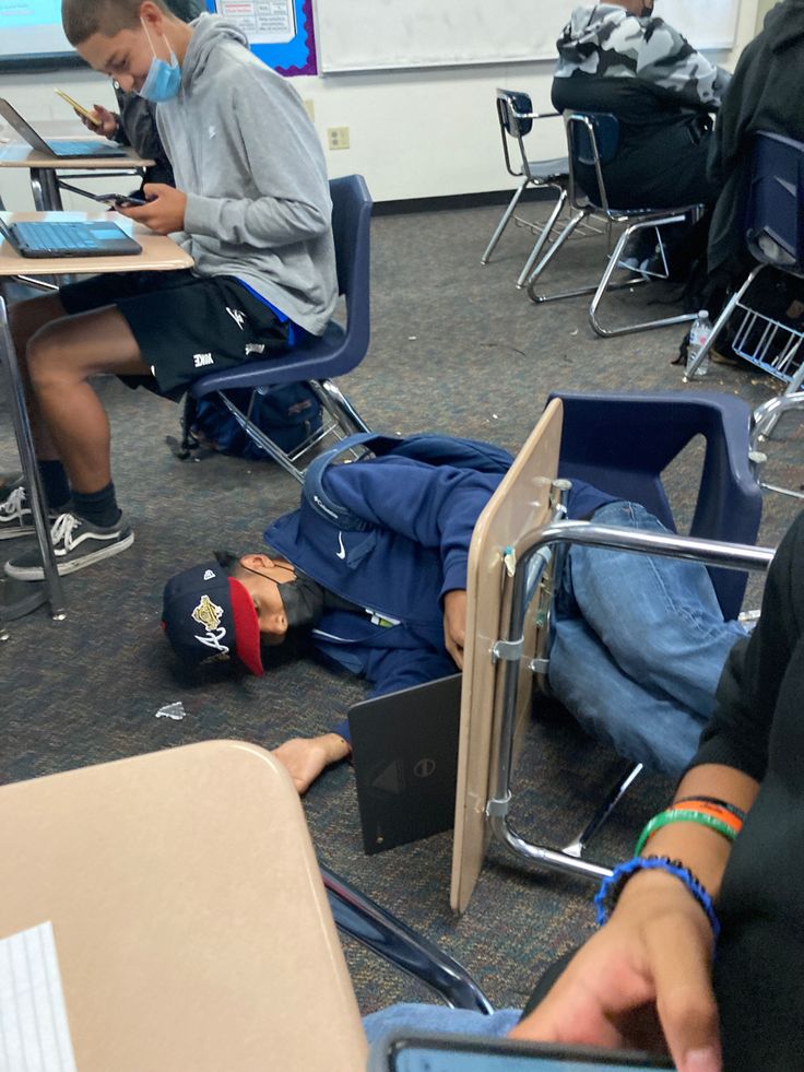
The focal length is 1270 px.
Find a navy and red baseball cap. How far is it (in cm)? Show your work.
Location: (211, 617)
Edge pixels: (174, 577), (261, 675)
Apparent size = √((261 − 174)² + (675 − 577)²) = 131 px
Actual size ≈ 16.6 cm
Distance = focal length × actual size / apparent size = 1270 × 16.6 / 131 = 160.9 cm
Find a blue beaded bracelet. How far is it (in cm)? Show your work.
Location: (651, 864)
Edge pixels: (602, 882), (706, 891)
Apparent size = √((706 − 602)² + (891 − 882)²) = 104 px
Actual size ≈ 7.4 cm
Distance = focal length × actual size / apparent size = 1270 × 7.4 / 104 = 90.4 cm
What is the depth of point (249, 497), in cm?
215.5
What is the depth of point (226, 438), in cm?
229.5
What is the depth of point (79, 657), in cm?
175.7
